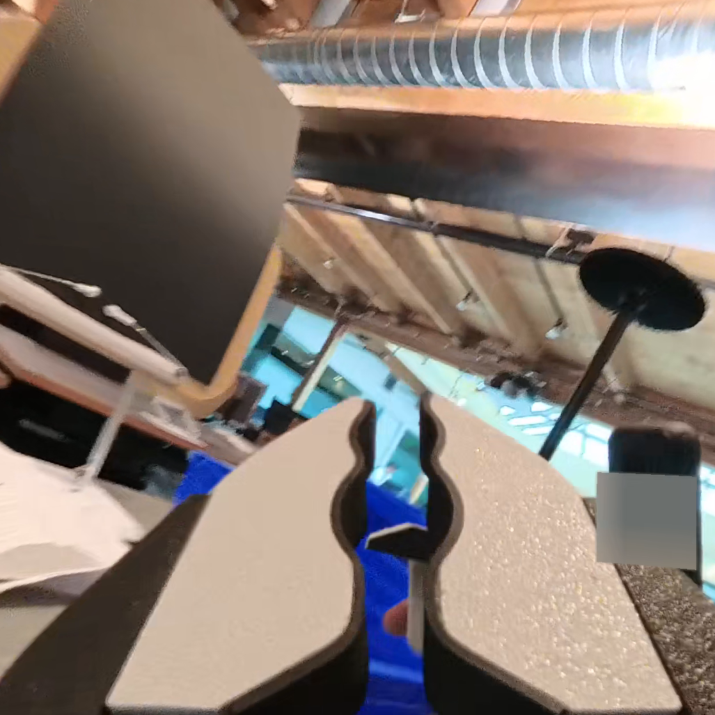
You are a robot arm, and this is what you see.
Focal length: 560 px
- For the spot at (625, 173) and the spot at (220, 562), which is farther from the camera?
= spot at (625, 173)
- Find the depth of the spot at (532, 516). Answer in inches. Digits only.
= 3.3
- I want to know how far the spot at (364, 523) is from the camera. Answer in inches. Digits only.
= 4.1
- the spot at (23, 183) vs the spot at (436, 196), which is further away
= spot at (436, 196)
- Would you say the spot at (72, 612) sits under 5 inches away from the camera? (yes/no)
= yes
